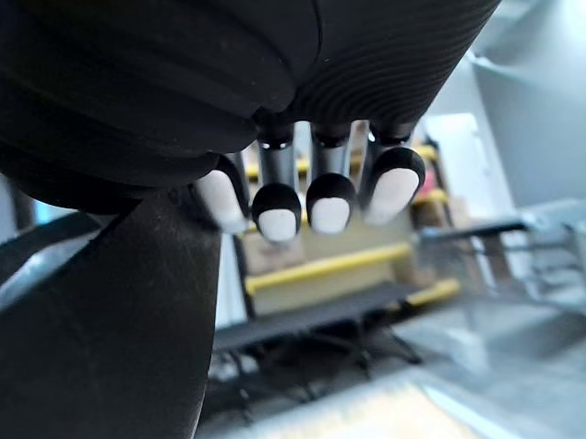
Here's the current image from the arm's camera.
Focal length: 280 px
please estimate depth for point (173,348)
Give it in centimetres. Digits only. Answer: 6.4
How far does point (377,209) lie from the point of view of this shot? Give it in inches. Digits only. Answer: 4.2
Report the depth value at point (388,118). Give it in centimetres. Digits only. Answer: 8.2
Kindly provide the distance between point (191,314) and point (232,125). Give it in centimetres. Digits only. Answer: 4.8
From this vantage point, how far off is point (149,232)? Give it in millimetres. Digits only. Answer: 66
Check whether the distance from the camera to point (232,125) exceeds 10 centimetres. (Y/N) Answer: N
